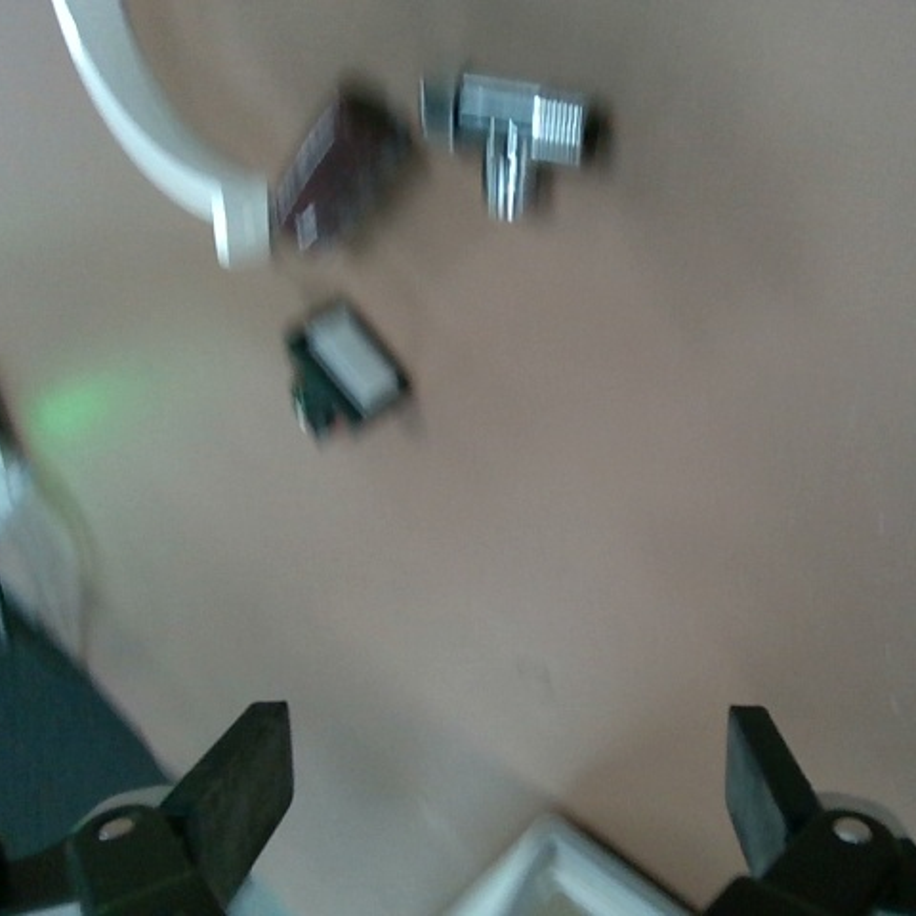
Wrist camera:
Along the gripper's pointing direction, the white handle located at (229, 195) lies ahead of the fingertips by 153 mm.
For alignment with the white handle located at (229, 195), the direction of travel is left.
